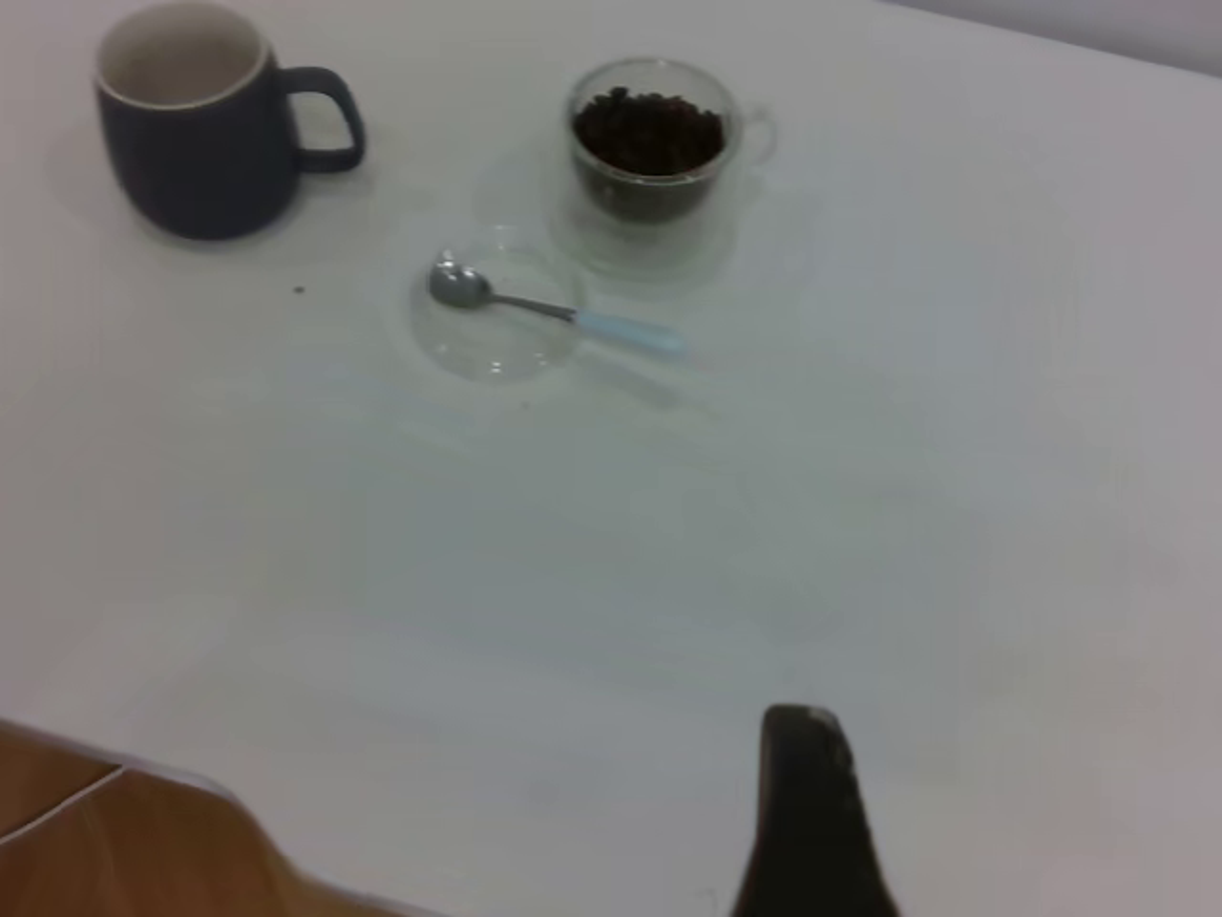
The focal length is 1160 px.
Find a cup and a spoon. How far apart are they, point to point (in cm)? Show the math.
Cup: pixel (210, 161), depth ≈ 54.3 cm
Spoon: pixel (455, 285), depth ≈ 58.1 cm
Gap across the image ≈ 12.0 cm
Depth gap = 58.1 − 54.3 = 3.8 cm
Straight-line distance = √(gap across the image² + depth gap²) = √(12.0² + 3.8²) = 12.6 cm
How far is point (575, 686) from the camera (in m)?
0.478
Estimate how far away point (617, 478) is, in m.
0.531
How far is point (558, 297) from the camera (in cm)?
58.4
